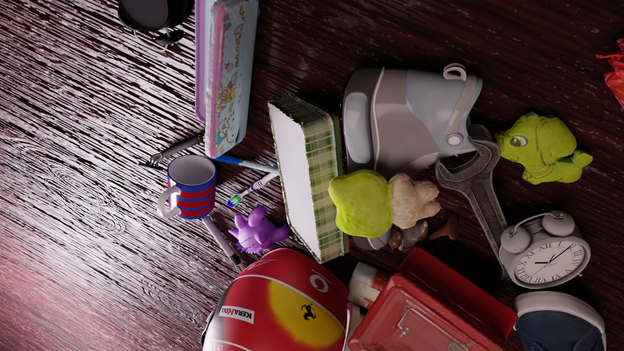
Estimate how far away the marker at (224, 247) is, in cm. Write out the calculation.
Edges: (204, 217), (242, 270)
Physical span across the view ≈ 12.2 cm
Span in pixels = √((242 − 204)² + (270 − 217)²) = 65 px
Focal length ≈ 450 px
Depth = focal length × physical span / span in pixels = 450 × 12.2 / 65 = 84.5 cm
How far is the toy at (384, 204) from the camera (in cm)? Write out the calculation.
Edges: (335, 213), (438, 189)
Physical span across the view ≈ 11.5 cm
Span in pixels = √((438 − 335)² + (213 − 189)²) = 106 px
Depth = focal length × physical span / span in pixels = 450 × 11.5 / 106 = 48.8 cm
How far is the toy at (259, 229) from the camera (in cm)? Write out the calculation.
Edges: (237, 248), (286, 224)
Physical span across the view ≈ 9.1 cm
Span in pixels = √((286 − 237)² + (248 − 224)²) = 55 px
Depth = focal length × physical span / span in pixels = 450 × 9.1 / 55 = 74.5 cm
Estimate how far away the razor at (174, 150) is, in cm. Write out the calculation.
Edges: (142, 166), (203, 134)
Physical span across the view ≈ 11.3 cm
Span in pixels = √((203 − 142)² + (166 − 134)²) = 69 px
Depth = focal length × physical span / span in pixels = 450 × 11.3 / 69 = 73.7 cm
